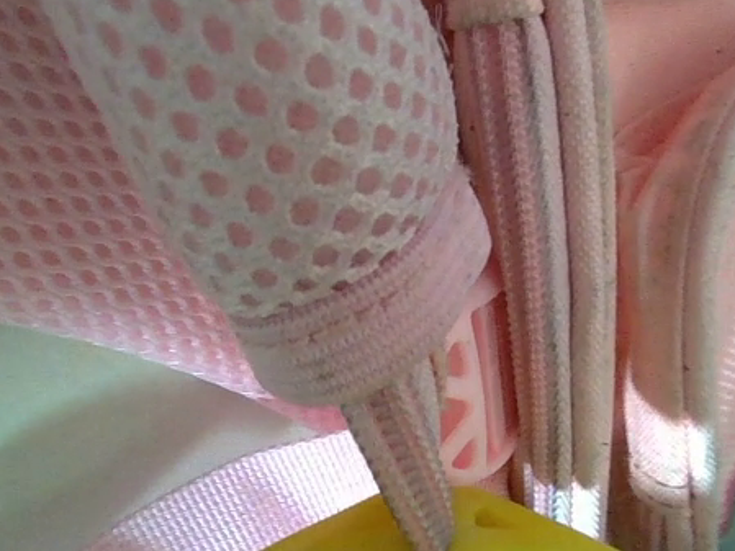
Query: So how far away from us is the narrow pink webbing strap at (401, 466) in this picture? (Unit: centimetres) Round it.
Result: 7
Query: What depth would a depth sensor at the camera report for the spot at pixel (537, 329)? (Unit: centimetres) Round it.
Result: 9
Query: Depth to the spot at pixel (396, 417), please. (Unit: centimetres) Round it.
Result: 7
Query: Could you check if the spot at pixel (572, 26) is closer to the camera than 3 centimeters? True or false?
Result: false
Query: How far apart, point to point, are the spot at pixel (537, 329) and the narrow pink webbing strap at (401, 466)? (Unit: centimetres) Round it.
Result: 3
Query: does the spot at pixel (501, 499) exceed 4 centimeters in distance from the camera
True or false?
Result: true
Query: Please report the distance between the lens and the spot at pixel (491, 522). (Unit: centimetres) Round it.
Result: 8
